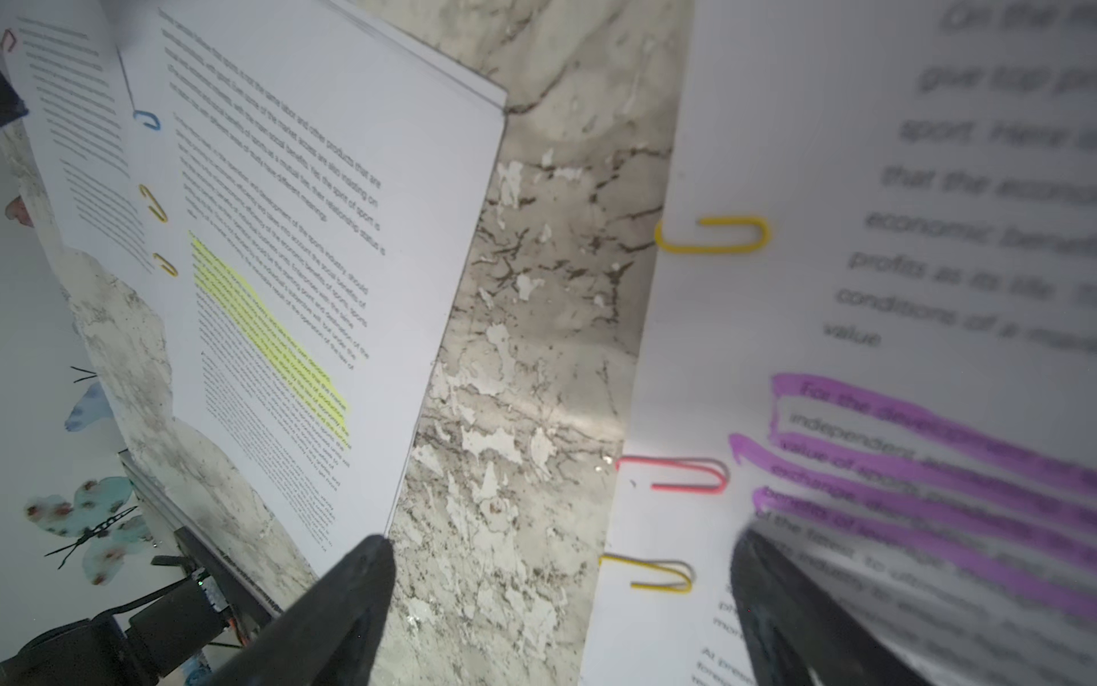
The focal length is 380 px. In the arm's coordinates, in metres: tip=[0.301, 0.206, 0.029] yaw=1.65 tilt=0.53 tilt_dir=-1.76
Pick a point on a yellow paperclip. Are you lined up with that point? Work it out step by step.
Yellow paperclip: pixel (711, 235)
Where the gripper would land: (595, 496)
Offset right in the picture ~ 0.024 m
Offset up in the picture ~ 0.072 m
Picture right, in the arm's axes = (cos(yaw), sin(yaw)) = (cos(1.65), sin(1.65)) = (-0.079, 0.997)
Picture up, in the arm's axes = (-sin(yaw), cos(yaw)) = (-0.997, -0.079)
Move = offset right * picture right + offset up * picture up = 0.024 * (-0.079, 0.997) + 0.072 * (-0.997, -0.079) = (-0.074, 0.018) m
Goal = tip + move = (0.301, 0.206) + (-0.074, 0.018) = (0.227, 0.224) m
Length of the move = sqrt((-0.074)**2 + 0.018**2) = 0.076 m
Lined up (within 0.02 m)? 0.076 >= 0.02, so no
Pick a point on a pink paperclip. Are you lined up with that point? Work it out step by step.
Pink paperclip: pixel (676, 473)
Where the gripper would land: (595, 496)
Offset right in the picture ~ 0.022 m
Offset up in the picture ~ 0.016 m
Picture right, in the arm's axes = (cos(yaw), sin(yaw)) = (cos(1.65), sin(1.65)) = (-0.079, 0.997)
Picture up, in the arm's axes = (-sin(yaw), cos(yaw)) = (-0.997, -0.079)
Move = offset right * picture right + offset up * picture up = 0.022 * (-0.079, 0.997) + 0.016 * (-0.997, -0.079) = (-0.018, 0.021) m
Goal = tip + move = (0.301, 0.206) + (-0.018, 0.021) = (0.283, 0.227) m
Length of the move = sqrt((-0.018)**2 + 0.021**2) = 0.028 m
Lined up (within 0.02 m)? 0.028 >= 0.02, so no
